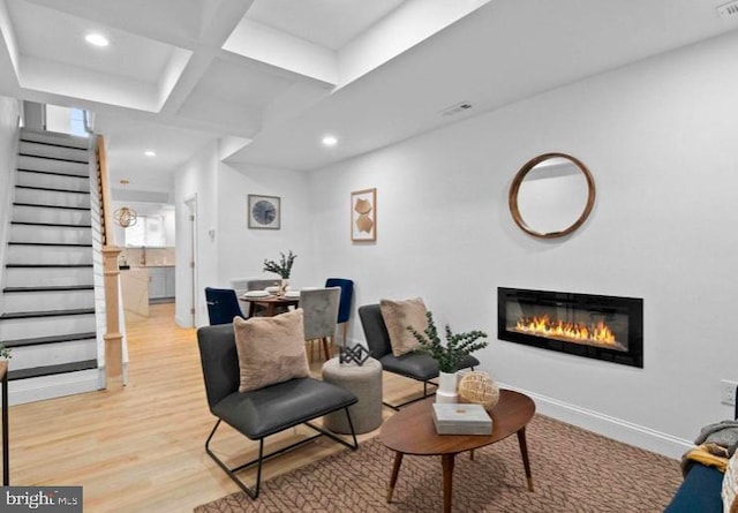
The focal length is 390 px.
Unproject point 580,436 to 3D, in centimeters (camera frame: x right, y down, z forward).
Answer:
(145, 123, 269)

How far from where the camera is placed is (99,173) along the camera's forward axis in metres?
5.05

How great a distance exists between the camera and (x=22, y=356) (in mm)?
3471

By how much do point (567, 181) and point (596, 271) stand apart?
687 mm

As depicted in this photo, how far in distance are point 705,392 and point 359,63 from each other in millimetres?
3002

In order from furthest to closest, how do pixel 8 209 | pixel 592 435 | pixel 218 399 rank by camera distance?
pixel 8 209, pixel 592 435, pixel 218 399

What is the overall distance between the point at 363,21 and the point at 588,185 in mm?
1918

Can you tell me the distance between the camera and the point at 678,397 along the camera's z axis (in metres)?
2.40

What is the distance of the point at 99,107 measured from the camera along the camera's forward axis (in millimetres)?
3576

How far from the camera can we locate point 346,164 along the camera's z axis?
5164 millimetres

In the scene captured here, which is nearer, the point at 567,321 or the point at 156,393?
the point at 567,321

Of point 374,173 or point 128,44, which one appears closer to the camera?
point 128,44

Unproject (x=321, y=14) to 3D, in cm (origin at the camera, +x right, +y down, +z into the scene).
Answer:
(-31, -158, 257)

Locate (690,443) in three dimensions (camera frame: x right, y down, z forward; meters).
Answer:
(1.93, 1.12, 2.36)

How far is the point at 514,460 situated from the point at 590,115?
235 centimetres

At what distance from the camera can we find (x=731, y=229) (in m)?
2.21

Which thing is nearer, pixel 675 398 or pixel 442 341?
pixel 675 398

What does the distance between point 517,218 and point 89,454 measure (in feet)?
11.2

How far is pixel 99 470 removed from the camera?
2281 millimetres

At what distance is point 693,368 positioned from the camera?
2.34 meters

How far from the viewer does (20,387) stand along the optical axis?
128 inches

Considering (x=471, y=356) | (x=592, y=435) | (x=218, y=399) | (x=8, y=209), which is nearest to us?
(x=218, y=399)

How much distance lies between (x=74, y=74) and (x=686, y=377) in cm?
508
